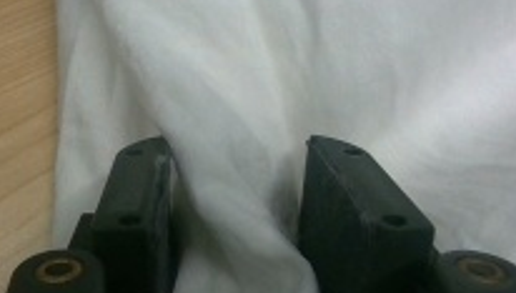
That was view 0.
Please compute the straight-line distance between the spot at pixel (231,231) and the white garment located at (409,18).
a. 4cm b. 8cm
b
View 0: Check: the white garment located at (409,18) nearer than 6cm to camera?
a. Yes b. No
b
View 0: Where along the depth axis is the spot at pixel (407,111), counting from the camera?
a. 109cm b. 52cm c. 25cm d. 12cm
d
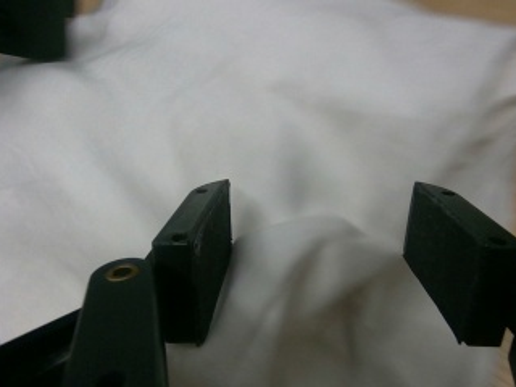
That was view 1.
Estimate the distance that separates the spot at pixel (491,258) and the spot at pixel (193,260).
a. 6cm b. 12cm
a
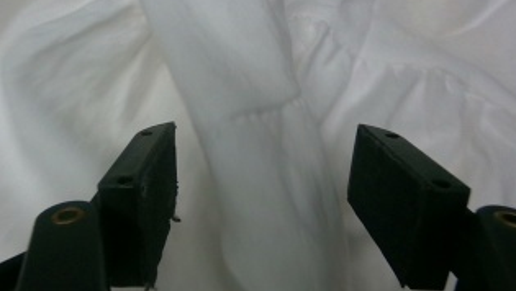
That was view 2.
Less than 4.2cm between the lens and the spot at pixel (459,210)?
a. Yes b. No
b
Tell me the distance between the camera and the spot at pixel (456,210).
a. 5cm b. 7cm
b
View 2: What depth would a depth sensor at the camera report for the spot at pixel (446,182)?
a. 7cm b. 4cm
a
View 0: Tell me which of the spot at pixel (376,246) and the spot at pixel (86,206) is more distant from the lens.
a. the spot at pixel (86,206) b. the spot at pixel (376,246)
a
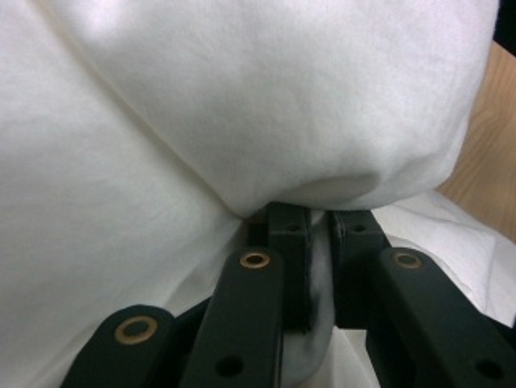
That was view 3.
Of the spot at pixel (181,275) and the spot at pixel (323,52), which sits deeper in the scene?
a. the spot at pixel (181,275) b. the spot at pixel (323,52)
a
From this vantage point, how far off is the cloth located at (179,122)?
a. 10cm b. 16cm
a
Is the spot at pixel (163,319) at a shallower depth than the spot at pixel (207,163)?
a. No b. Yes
b
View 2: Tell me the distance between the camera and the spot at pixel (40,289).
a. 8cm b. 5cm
b
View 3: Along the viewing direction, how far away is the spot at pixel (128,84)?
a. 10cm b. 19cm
a
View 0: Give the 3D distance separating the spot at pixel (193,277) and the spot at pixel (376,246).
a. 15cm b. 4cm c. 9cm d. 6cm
b
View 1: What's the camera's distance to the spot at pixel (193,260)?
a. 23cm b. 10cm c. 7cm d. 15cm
c
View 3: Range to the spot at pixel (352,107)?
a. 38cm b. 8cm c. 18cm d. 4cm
b
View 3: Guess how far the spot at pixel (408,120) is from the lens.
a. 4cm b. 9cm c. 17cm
b
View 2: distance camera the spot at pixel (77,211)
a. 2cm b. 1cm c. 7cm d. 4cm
c
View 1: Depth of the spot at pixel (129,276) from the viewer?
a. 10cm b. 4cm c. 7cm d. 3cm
c
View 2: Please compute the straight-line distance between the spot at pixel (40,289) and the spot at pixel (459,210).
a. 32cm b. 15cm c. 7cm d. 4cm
c
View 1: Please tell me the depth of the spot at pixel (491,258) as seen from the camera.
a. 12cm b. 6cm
b
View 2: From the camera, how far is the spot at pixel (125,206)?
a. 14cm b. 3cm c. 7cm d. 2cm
c
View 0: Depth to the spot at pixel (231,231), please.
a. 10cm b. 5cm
a
